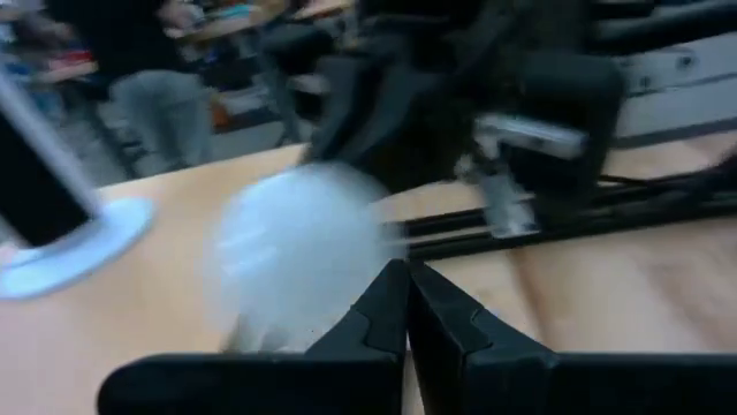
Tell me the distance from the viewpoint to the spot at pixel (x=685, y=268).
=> 15.7 inches, roughly.
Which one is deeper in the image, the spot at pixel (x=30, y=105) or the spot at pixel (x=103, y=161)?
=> The spot at pixel (x=103, y=161).
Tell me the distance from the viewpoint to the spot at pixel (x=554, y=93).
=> Looks like 5.5 inches.
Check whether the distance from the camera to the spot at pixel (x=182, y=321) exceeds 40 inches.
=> No
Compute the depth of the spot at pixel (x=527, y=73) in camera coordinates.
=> Estimated at 5.6 inches.
